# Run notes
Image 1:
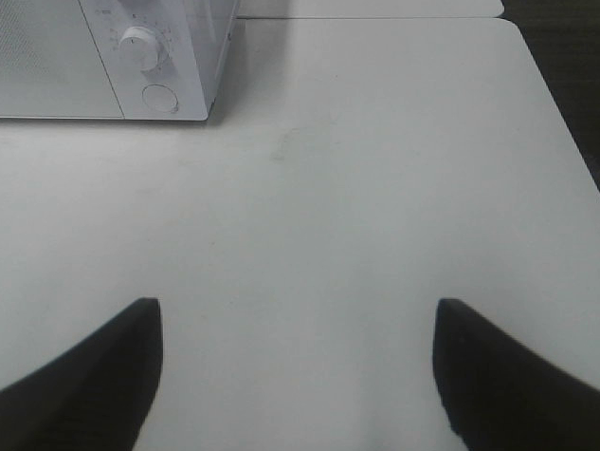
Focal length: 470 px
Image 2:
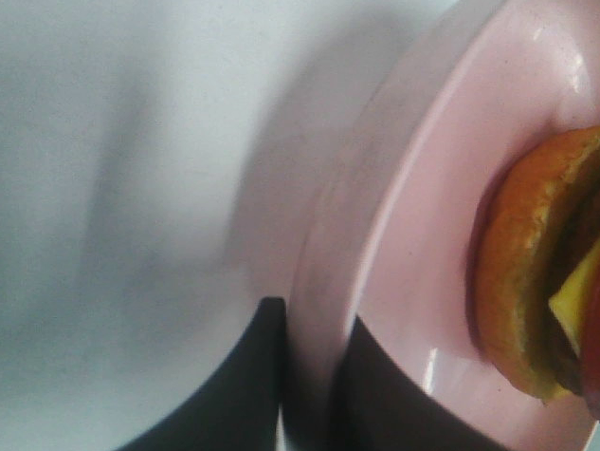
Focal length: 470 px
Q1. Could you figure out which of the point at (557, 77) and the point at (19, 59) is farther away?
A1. point at (557, 77)

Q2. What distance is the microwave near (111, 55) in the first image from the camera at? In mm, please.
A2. 459

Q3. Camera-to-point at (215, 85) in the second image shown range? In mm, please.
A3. 134

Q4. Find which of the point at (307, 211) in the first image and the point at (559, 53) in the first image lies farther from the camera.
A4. point at (559, 53) in the first image

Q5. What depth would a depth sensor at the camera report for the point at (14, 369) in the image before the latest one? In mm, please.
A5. 367

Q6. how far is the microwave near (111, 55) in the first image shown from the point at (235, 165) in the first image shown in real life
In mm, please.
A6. 159

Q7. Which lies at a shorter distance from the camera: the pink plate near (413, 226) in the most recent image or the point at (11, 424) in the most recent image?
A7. point at (11, 424) in the most recent image

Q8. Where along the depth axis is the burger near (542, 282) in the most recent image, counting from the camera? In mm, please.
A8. 148

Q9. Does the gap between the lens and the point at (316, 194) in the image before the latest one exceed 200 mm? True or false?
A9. True.

